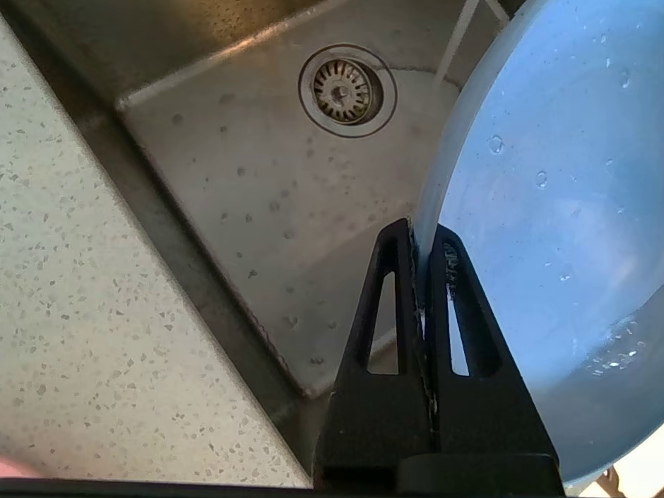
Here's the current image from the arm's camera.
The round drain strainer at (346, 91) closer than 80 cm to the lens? Yes
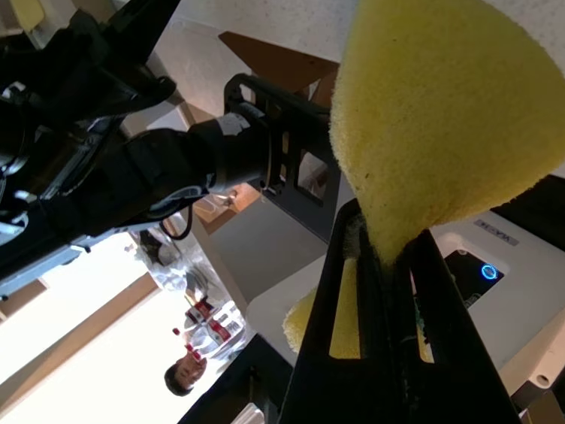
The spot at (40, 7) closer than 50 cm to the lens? No
